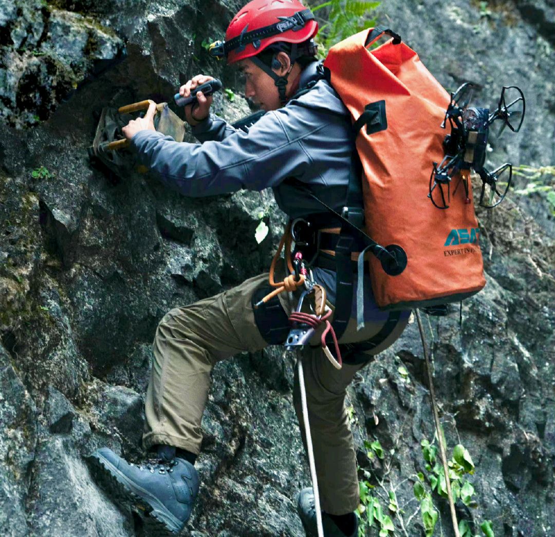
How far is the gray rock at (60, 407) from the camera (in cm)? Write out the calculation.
Edge pixels: (53, 387), (53, 433)
Physical size ≈ 25.8 cm
Size in pixels = 433 − 387 = 46 px
Focal length ≈ 710 px
Depth = focal length × physical size ÷ size in pixels = 710 × 25.8 ÷ 46 = 398.2 cm
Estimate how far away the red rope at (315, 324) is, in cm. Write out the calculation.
Edge pixels: (291, 313), (342, 366)
Physical size ≈ 40.9 cm
Size in pixels = √((342 − 291)² + (366 − 313)²) = 74 px
Depth = focal length × physical size ÷ size in pixels = 710 × 40.9 ÷ 74 = 392.4 cm
